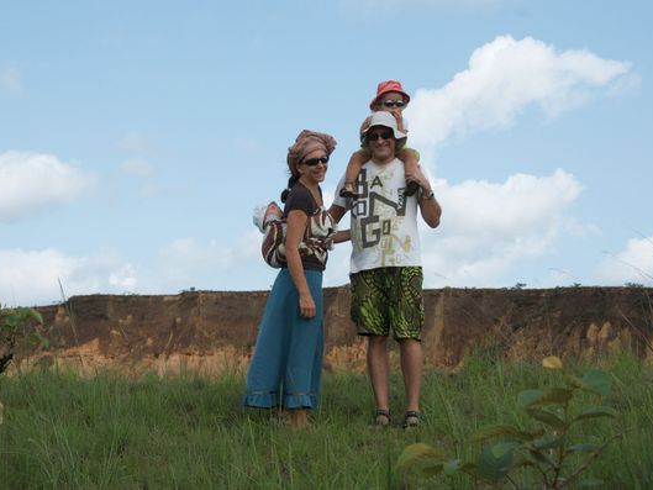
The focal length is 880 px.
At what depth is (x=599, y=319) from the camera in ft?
22.4

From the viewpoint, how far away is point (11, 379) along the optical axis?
19.6 feet

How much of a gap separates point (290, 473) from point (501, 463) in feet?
4.74

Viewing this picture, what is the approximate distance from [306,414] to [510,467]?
2728mm

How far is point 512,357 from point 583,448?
4.66m

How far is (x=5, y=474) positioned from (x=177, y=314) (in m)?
4.29

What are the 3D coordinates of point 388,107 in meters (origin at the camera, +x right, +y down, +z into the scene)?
(0.35, -0.77, 4.97)

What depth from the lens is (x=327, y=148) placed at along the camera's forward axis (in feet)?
15.5

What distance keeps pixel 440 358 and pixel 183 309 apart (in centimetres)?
247

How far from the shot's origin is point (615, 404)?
16.0 ft

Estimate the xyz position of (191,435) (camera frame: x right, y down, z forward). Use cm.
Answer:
(-66, 94, 437)

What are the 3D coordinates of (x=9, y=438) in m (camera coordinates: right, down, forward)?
(-1.59, 0.97, 4.42)

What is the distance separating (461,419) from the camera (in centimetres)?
443

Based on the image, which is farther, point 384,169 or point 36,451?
point 384,169

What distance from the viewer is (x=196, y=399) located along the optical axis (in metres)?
5.23

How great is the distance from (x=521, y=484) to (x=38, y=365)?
4.44m

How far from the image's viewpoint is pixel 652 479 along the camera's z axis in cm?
283

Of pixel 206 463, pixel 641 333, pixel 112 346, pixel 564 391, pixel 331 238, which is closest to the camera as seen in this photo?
pixel 564 391

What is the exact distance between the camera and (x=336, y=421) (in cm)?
470

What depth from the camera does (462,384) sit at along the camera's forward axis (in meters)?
5.80

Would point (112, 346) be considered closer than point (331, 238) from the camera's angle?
No

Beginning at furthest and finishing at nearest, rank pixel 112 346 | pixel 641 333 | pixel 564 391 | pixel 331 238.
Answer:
pixel 112 346 > pixel 641 333 > pixel 331 238 > pixel 564 391

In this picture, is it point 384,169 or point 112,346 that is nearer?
point 384,169
